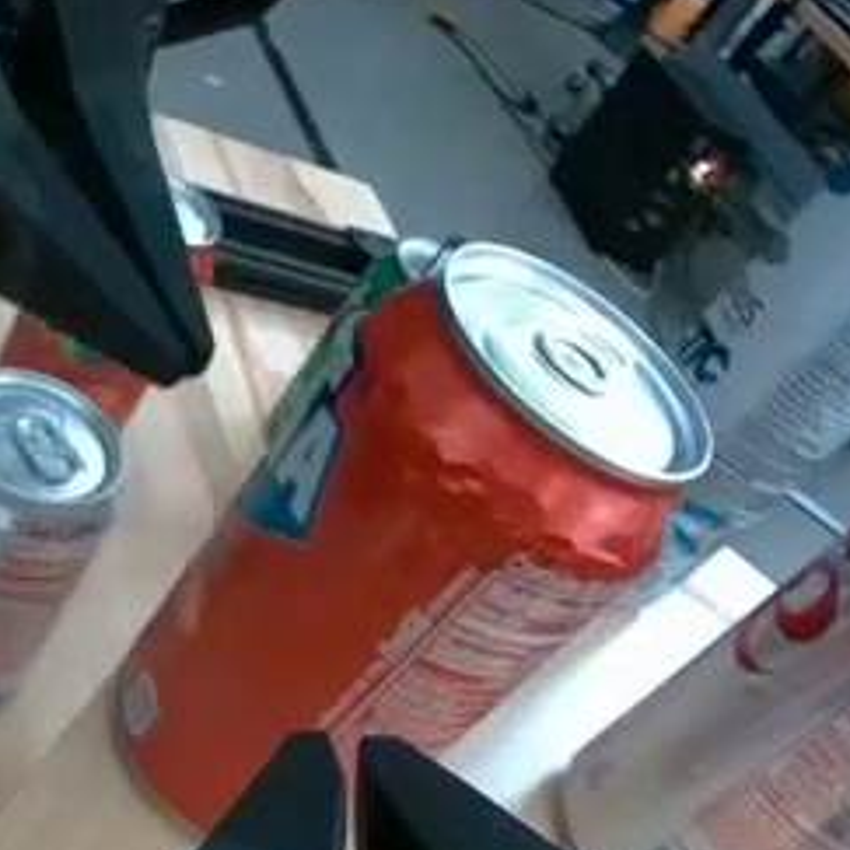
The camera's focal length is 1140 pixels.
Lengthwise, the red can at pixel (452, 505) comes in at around 13 centimeters.
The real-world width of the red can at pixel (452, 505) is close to 6 centimeters.
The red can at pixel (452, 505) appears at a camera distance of 17 centimeters.
